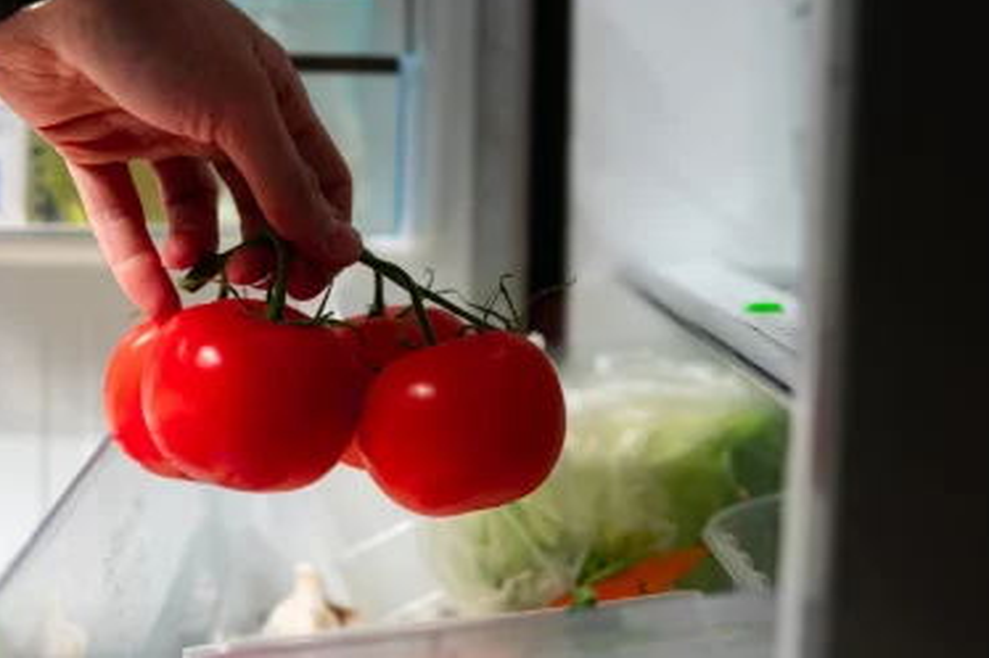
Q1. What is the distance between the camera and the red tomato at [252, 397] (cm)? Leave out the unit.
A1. 62.5

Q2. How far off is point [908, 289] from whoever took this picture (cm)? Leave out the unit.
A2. 50.5

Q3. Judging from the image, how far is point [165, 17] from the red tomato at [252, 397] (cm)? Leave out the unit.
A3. 12.9

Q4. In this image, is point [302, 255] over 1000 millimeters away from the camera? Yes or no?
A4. No

